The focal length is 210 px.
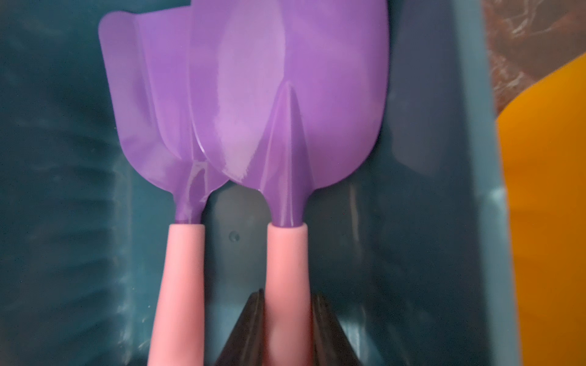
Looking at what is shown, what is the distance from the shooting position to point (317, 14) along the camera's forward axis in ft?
0.25

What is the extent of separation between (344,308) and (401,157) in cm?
7.4

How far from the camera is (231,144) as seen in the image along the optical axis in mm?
87

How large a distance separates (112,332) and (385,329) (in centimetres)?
14.1

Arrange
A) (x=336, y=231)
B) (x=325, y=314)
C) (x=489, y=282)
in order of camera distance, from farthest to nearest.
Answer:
1. (x=336, y=231)
2. (x=325, y=314)
3. (x=489, y=282)

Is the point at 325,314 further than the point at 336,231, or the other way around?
the point at 336,231

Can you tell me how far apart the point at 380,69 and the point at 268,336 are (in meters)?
0.10

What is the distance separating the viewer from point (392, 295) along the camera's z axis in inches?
3.33

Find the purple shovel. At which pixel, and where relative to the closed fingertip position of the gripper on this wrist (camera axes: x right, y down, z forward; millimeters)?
(285,95), offset (-1, -83, -15)

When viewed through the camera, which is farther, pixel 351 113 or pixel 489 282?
pixel 351 113

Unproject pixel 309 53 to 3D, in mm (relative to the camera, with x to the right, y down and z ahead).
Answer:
(9, -47, 79)

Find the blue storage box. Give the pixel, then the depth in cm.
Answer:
(63,190), 9.8 cm

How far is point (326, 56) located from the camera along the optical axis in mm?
80

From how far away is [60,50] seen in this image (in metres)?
0.10

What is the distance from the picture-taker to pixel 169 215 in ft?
0.39

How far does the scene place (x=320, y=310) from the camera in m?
0.08

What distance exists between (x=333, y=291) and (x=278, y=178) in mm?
63

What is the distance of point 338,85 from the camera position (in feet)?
0.27

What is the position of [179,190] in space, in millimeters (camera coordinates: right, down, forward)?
(-55, 3, 107)
